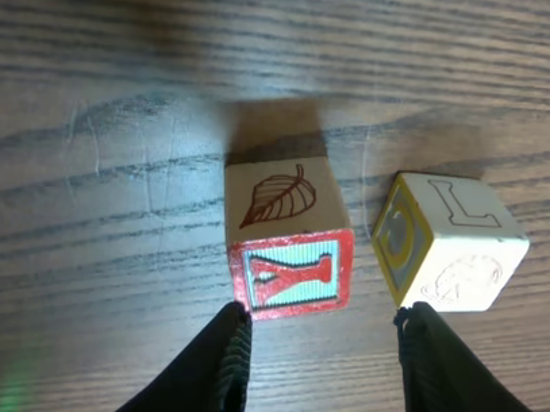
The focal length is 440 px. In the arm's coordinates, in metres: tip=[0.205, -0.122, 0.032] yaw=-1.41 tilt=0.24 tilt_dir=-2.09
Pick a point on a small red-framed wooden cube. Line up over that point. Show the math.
Small red-framed wooden cube: at (291, 250)
Going straight down, the gripper lands at: (306, 273)
Offset right in the image ≈ -0.004 m
Offset up in the image ≈ 0.009 m
Image right, in the arm's axes = (cos(yaw), sin(yaw)) = (cos(-1.41), sin(-1.41)) = (0.160, -0.987)
Image up, in the arm's axes = (-sin(yaw), cos(yaw)) = (0.987, 0.160)
Move = offset right × image right + offset up × image up = -0.004 × (0.160, -0.987) + 0.009 × (0.987, 0.160) = (0.008, 0.005) m
Goal = tip + move = (0.205, -0.122) + (0.008, 0.005) = (0.213, -0.117) m
Length of the move = √(0.008² + 0.005²) = 0.009 m
Lined up before moving (within 0.02 m)? 0.009 < 0.02, so yes
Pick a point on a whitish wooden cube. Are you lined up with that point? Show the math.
Whitish wooden cube: at (456, 250)
Going straight down, the gripper lands at: (306, 273)
Offset right in the image ≈ 0.040 m
Offset up in the image ≈ 0.001 m
Image right, in the arm's axes = (cos(yaw), sin(yaw)) = (cos(-1.41), sin(-1.41)) = (0.160, -0.987)
Image up, in the arm's axes = (-sin(yaw), cos(yaw)) = (0.987, 0.160)
Move = offset right × image right + offset up × image up = 0.040 × (0.160, -0.987) + 0.001 × (0.987, 0.160) = (0.007, -0.039) m
Goal = tip + move = (0.205, -0.122) + (0.007, -0.039) = (0.212, -0.161) m
Length of the move = √(0.007² + (-0.039)²) = 0.040 m
Lined up (within 0.02 m)? 0.040 ≥ 0.02, so no
